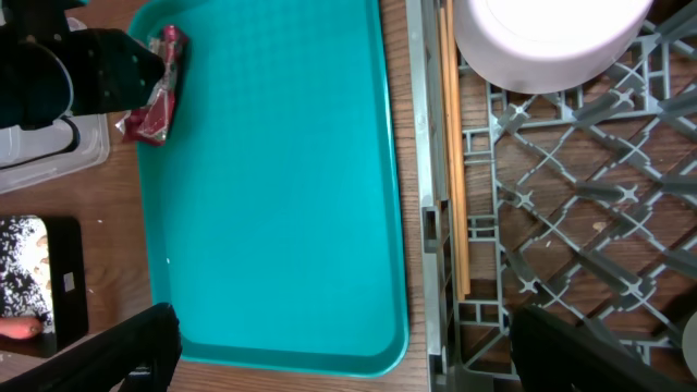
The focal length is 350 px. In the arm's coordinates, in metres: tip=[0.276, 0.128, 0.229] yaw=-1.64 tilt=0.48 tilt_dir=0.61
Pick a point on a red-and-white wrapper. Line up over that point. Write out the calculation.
Red-and-white wrapper: at (144, 126)
Going straight down, the gripper lands at: (427, 218)
Error right in the image: about -0.312 m
Error up in the image: about 0.091 m
Image right, in the arm's axes = (cos(yaw), sin(yaw)) = (cos(-1.64), sin(-1.64)) = (-0.069, -0.998)
Image up, in the arm's axes = (-sin(yaw), cos(yaw)) = (0.998, -0.069)
Move = error right * image right + error up * image up = -0.312 * (-0.069, -0.998) + 0.091 * (0.998, -0.069) = (0.112, 0.305) m
Goal = tip + move = (0.276, 0.128) + (0.112, 0.305) = (0.388, 0.433) m
Length of the move = sqrt(0.112^2 + 0.305^2) = 0.325 m
Already lined up (within 0.02 m)? 0.325 >= 0.02, so no
